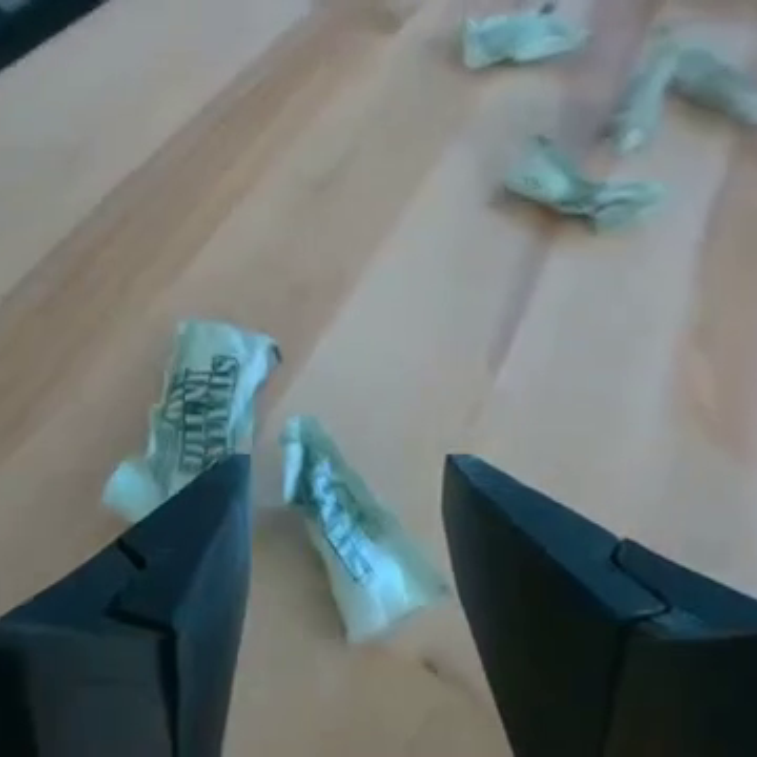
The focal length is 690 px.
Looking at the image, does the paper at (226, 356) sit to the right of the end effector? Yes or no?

no

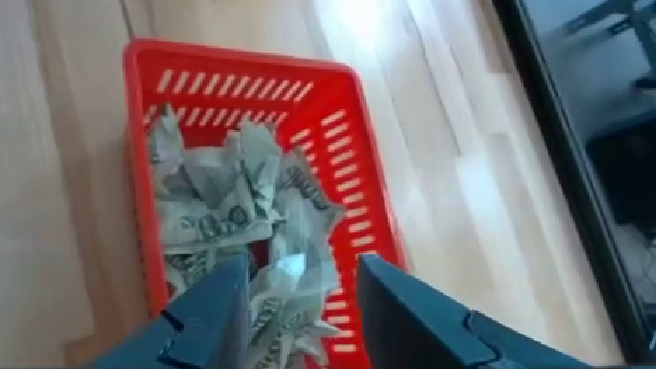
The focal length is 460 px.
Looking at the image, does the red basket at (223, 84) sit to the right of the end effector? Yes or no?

no

